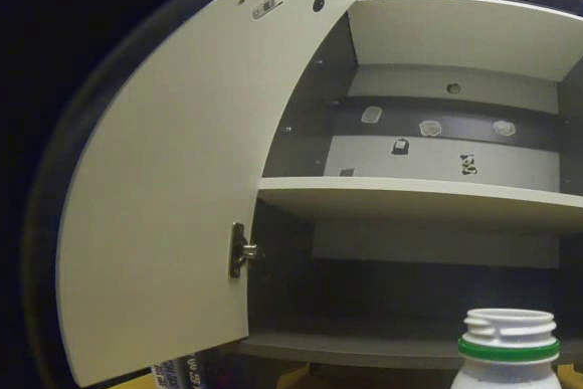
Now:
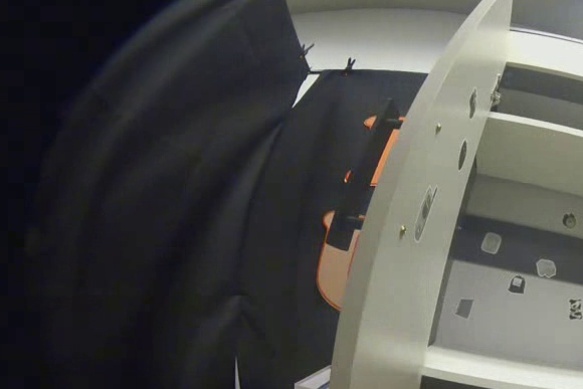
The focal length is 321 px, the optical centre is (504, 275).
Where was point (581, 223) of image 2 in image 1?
[467, 90]
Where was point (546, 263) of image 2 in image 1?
[430, 124]
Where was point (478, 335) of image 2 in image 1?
hidden
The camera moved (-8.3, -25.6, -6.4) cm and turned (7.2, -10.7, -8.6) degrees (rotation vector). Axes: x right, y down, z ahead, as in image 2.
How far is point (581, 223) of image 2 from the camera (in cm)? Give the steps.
In image 1: (467, 90)
Lens distortion: too large to triangulate
Depth ≈ 72.7 cm
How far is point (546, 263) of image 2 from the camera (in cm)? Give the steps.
In image 1: (430, 124)
Lens distortion: too large to triangulate
Depth ≈ 70.9 cm
